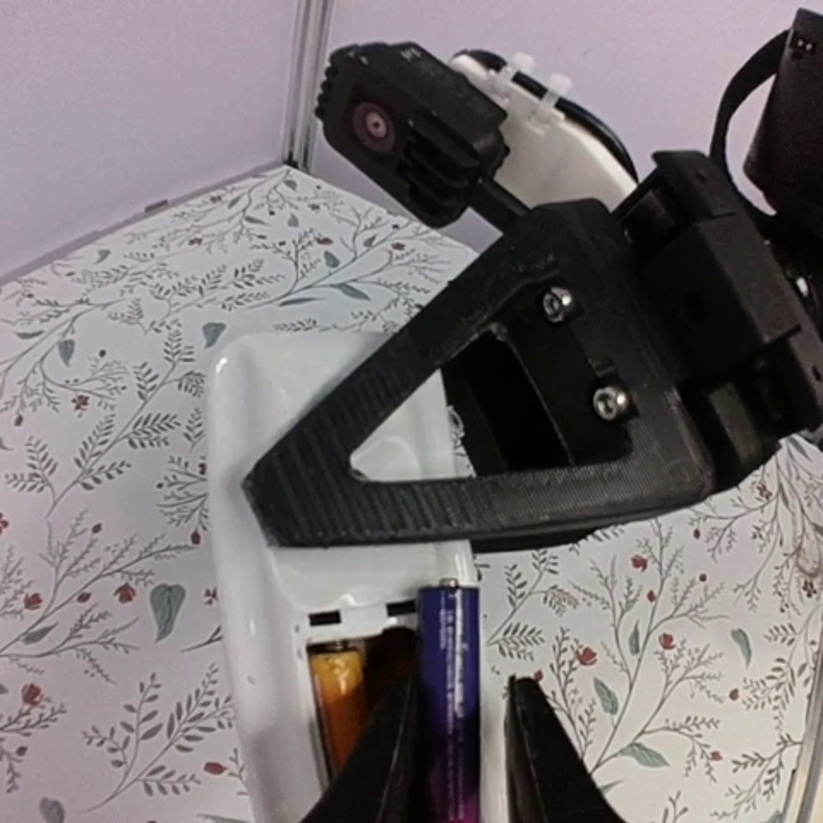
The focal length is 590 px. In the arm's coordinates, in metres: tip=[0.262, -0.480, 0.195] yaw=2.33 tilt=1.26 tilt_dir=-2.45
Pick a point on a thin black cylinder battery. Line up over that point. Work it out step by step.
Thin black cylinder battery: at (448, 662)
Where the gripper would land: (463, 705)
Gap right in the picture ≈ -0.004 m
Gap up in the picture ≈ 0.004 m
Picture right, in the arm's axes = (cos(yaw), sin(yaw)) = (cos(2.33), sin(2.33)) = (-0.688, 0.725)
Picture up, in the arm's axes = (-sin(yaw), cos(yaw)) = (-0.725, -0.688)
Move = gap right × picture right + gap up × picture up = -0.004 × (-0.688, 0.725) + 0.004 × (-0.725, -0.688) = (0.000, -0.006) m
Goal = tip + move = (0.262, -0.480) + (0.000, -0.006) = (0.262, -0.486) m
Distance to move = √(0.000² + (-0.006)²) = 0.006 m
Already lined up (within 0.02 m)? 0.006 < 0.02, so yes
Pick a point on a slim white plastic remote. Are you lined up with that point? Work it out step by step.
Slim white plastic remote: at (252, 446)
Where the gripper would land: (463, 705)
Gap right in the picture ≈ -0.043 m
Gap up in the picture ≈ 0.035 m
Picture right, in the arm's axes = (cos(yaw), sin(yaw)) = (cos(2.33), sin(2.33)) = (-0.688, 0.725)
Picture up, in the arm's axes = (-sin(yaw), cos(yaw)) = (-0.725, -0.688)
Move = gap right × picture right + gap up × picture up = -0.043 × (-0.688, 0.725) + 0.035 × (-0.725, -0.688) = (0.004, -0.055) m
Goal = tip + move = (0.262, -0.480) + (0.004, -0.055) = (0.266, -0.535) m
Distance to move = √(0.004² + (-0.055)²) = 0.055 m
Lined up (within 0.02 m)? 0.055 ≥ 0.02, so no
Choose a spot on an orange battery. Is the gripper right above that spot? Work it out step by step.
Orange battery: at (338, 695)
Where the gripper would land: (463, 705)
Gap right in the picture ≈ -0.021 m
Gap up in the picture ≈ -0.001 m
Picture right, in the arm's axes = (cos(yaw), sin(yaw)) = (cos(2.33), sin(2.33)) = (-0.688, 0.725)
Picture up, in the arm's axes = (-sin(yaw), cos(yaw)) = (-0.725, -0.688)
Move = gap right × picture right + gap up × picture up = -0.021 × (-0.688, 0.725) + (-0.001) × (-0.725, -0.688) = (0.015, -0.015) m
Goal = tip + move = (0.262, -0.480) + (0.015, -0.015) = (0.277, -0.495) m
Distance to move = √(0.015² + (-0.015)²) = 0.021 m
Lined up (within 0.02 m)? 0.021 ≥ 0.02, so no
